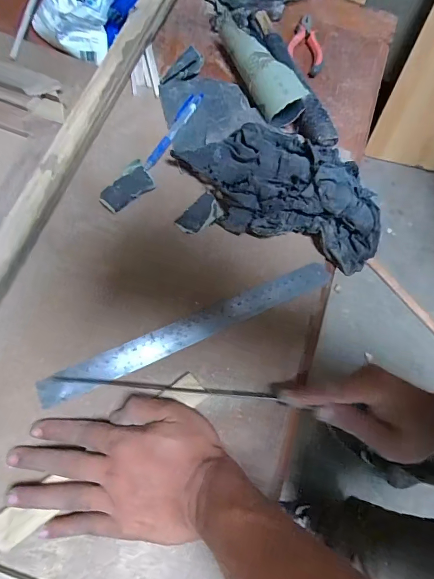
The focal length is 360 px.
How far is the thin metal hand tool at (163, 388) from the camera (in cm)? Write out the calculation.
Edges: (50, 378), (276, 397)
True size parallel to the image plane ≈ 22.2 cm
Size in the image = √((276 − 50)² + (397 − 378)²) = 227 px
Depth = focal length × true size ÷ size in the image = 360 × 22.2 ÷ 227 = 35.2 cm
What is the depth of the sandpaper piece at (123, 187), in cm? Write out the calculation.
Edges: (102, 205), (148, 171)
True size parallel to the image plane ≈ 6.6 cm
Size in the image = √((148 − 102)² + (205 − 171)²) = 57 px
Depth = focal length × true size ÷ size in the image = 360 × 6.6 ÷ 57 = 41.7 cm
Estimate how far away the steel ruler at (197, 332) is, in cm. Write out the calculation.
Edges: (38, 397), (328, 271)
True size parallel to the image plane ≈ 33.3 cm
Size in the image = √((328 − 38)² + (397 − 271)²) = 316 px
Depth = focal length × true size ÷ size in the image = 360 × 33.3 ÷ 316 = 37.9 cm
